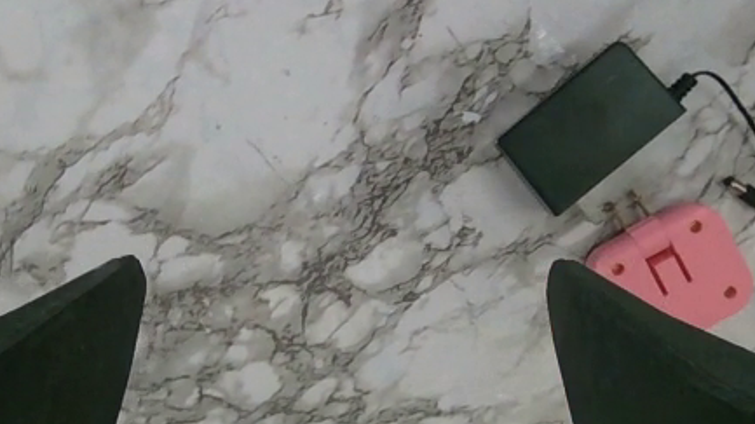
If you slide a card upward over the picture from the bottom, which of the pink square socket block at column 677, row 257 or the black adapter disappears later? The black adapter.
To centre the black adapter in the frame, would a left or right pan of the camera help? Right.
